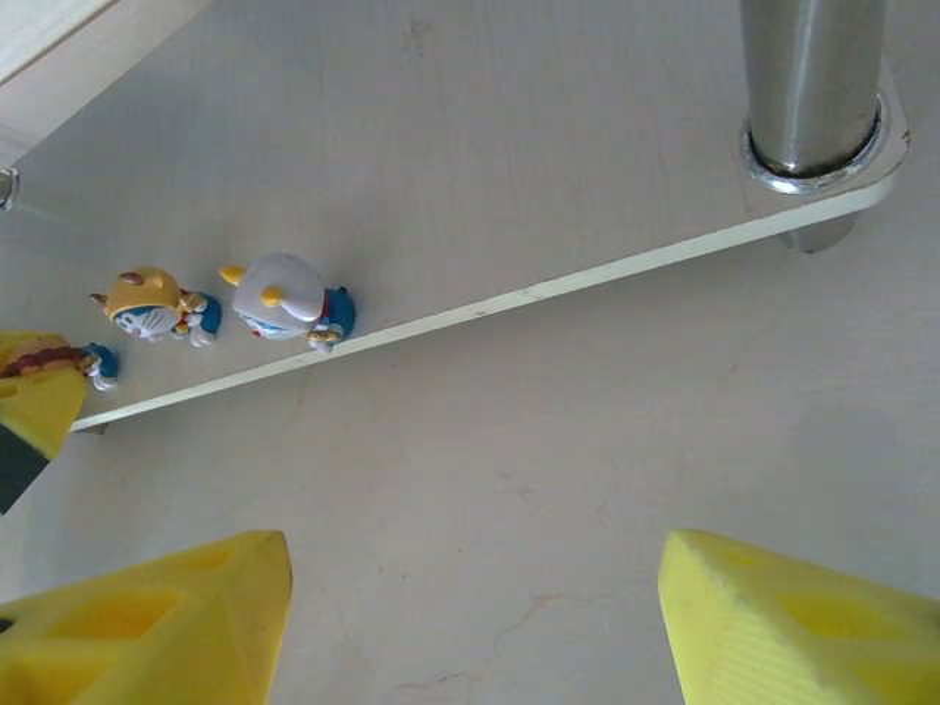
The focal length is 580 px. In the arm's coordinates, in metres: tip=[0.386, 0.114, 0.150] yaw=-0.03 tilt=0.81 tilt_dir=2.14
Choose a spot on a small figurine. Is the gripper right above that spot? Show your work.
Small figurine: pixel (285, 301)
Spot straight below the gripper: (666, 503)
Offset right in the image ≈ -0.088 m
Offset up in the image ≈ 0.062 m
Image right, in the arm's axes = (cos(yaw), sin(yaw)) = (cos(-0.03), sin(-0.03)) = (1.000, -0.030)
Image up, in the arm's axes = (-sin(yaw), cos(yaw)) = (0.030, 1.000)
Move = offset right * image right + offset up * image up = -0.088 * (1.000, -0.030) + 0.062 * (0.030, 1.000) = (-0.086, 0.065) m
Goal = tip + move = (0.386, 0.114) + (-0.086, 0.065) = (0.300, 0.179) m
Distance to move = sqrt((-0.086)^2 + 0.065^2) = 0.108 m
Lined up (within 0.02 m)? 0.108 >= 0.02, so no
